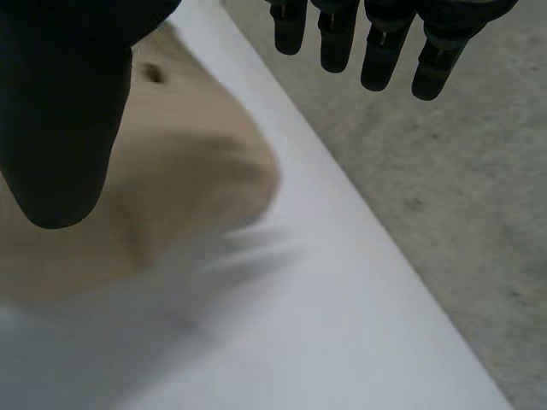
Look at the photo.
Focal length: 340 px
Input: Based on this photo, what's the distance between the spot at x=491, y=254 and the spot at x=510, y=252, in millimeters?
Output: approx. 27 mm
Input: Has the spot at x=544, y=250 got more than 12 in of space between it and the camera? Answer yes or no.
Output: yes
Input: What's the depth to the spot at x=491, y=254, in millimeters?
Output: approx. 542 mm
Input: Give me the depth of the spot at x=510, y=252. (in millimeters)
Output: approx. 528 mm
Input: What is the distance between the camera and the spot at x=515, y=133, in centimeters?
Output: approx. 52.1 cm
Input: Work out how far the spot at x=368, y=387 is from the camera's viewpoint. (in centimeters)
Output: approx. 27.8 cm
